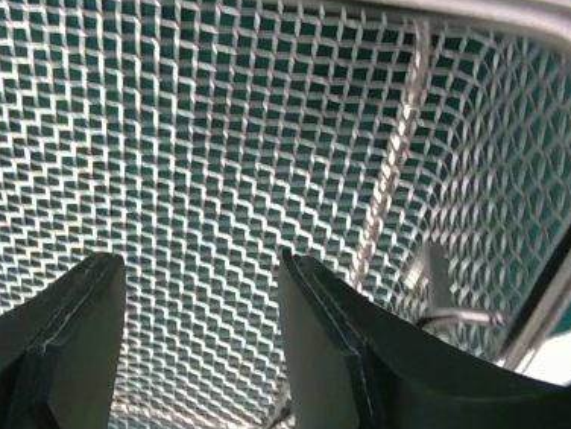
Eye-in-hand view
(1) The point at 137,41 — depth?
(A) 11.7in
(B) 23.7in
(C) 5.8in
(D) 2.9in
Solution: C
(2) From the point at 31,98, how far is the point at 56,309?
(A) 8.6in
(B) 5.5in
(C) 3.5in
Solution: C
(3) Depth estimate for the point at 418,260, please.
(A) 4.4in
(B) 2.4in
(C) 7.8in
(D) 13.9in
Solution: C
